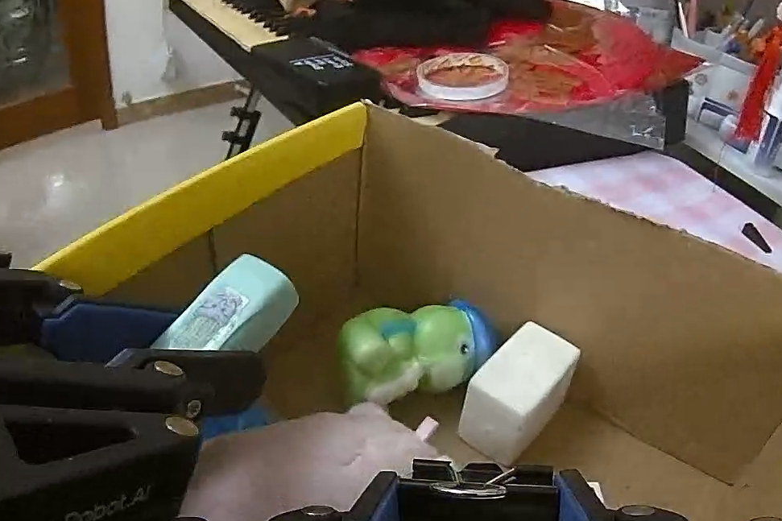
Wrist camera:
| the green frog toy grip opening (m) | 0.04 |
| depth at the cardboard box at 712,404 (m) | 0.25 |
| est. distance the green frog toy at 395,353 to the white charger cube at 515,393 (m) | 0.05 |
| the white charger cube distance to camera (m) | 0.25 |
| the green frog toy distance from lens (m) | 0.25 |
